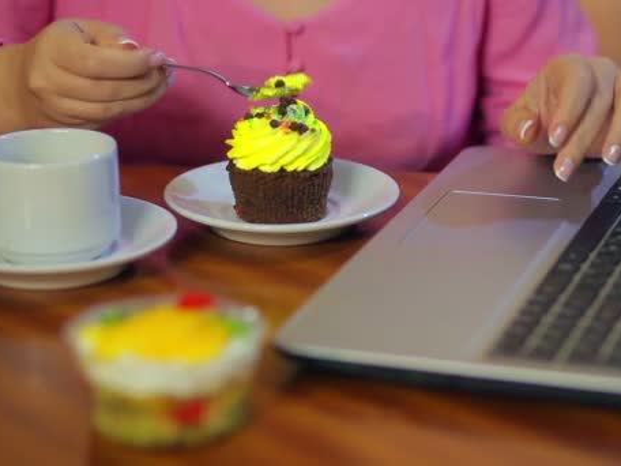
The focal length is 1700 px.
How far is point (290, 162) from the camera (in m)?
1.046
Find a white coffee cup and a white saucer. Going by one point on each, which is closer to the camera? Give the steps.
White coffee cup: at (45, 194), depth ≈ 94.5 cm
White saucer: at (342, 203), depth ≈ 110.2 cm
Depths: 94.5 < 110.2
Closer: white coffee cup
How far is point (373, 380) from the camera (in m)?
0.851
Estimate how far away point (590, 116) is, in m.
1.125
